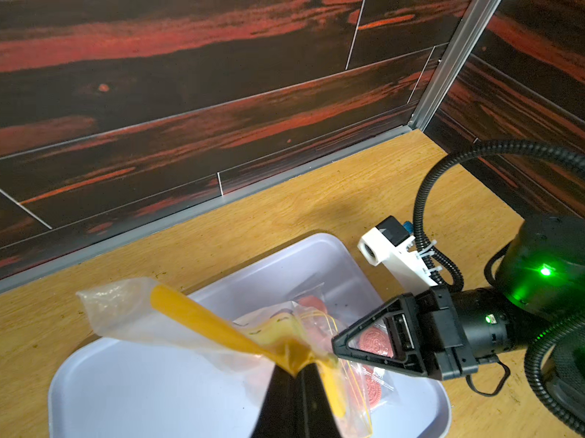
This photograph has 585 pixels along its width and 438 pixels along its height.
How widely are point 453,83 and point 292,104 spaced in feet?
1.27

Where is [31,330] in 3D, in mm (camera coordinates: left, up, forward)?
(312, -125, 290)

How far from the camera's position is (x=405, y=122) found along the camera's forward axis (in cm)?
62.3

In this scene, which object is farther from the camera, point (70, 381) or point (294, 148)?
point (294, 148)

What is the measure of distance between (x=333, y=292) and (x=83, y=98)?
35.1 cm

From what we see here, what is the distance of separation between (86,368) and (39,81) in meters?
0.28

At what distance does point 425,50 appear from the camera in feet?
1.53

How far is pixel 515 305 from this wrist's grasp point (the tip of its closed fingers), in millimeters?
214

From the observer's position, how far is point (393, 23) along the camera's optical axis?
37.8 centimetres

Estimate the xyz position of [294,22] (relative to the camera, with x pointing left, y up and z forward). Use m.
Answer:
(-0.003, 0.220, 0.296)

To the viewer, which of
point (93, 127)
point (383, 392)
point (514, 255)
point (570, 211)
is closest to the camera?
point (514, 255)

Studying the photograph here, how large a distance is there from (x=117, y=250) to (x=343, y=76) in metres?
0.43

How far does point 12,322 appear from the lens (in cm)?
29.2

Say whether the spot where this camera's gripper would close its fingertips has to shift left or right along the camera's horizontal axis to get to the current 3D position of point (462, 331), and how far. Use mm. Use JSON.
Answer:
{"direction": "right", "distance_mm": 137}

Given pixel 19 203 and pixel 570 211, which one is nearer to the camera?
pixel 19 203

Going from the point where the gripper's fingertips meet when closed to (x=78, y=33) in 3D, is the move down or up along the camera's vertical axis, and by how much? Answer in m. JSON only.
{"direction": "up", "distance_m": 0.196}

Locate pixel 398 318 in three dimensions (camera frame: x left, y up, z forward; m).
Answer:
(-0.098, -0.087, 0.229)

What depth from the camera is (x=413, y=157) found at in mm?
526

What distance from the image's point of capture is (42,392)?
260 mm

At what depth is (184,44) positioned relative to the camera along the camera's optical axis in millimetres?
251

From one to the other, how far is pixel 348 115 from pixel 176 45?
0.33m

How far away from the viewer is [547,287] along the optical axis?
172 mm

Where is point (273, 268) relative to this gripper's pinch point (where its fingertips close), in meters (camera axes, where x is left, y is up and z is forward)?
(0.026, -0.017, 0.263)

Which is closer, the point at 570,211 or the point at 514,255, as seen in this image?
the point at 514,255

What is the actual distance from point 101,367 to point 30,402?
0.227ft

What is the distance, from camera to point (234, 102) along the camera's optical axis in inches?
12.96

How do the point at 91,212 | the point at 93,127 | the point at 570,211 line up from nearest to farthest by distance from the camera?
the point at 93,127 < the point at 91,212 < the point at 570,211
